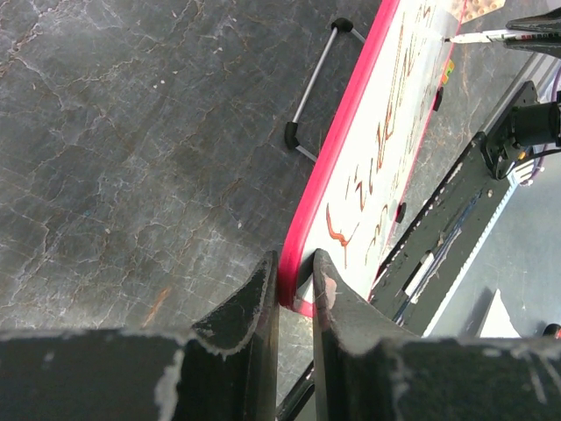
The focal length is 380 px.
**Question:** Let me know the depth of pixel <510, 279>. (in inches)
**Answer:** ~24 inches

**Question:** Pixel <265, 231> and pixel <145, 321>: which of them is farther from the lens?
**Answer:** pixel <265, 231>

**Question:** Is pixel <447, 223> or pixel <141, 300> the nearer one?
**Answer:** pixel <141, 300>

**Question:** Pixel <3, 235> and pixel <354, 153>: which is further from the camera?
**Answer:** pixel <3, 235>

